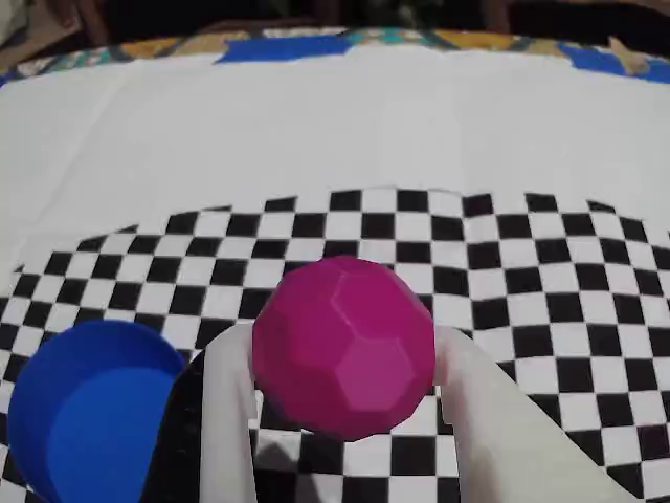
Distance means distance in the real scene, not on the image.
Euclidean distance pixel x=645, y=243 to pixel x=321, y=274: 27.7 cm
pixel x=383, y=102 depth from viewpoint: 42.5 cm
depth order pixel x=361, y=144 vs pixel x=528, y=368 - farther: pixel x=361, y=144
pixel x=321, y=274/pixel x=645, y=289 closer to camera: pixel x=321, y=274
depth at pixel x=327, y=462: 23.7 cm
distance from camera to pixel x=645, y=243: 32.2 cm
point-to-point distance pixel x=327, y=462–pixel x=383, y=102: 27.9 cm
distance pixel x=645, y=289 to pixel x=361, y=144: 21.1 cm
